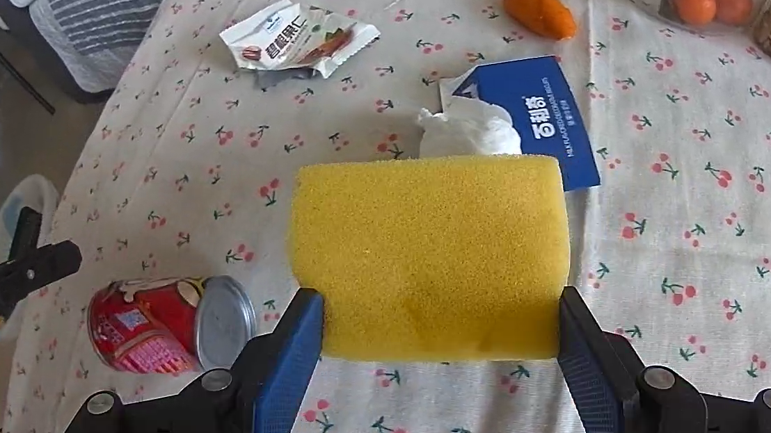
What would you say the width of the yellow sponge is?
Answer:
3.0 inches.
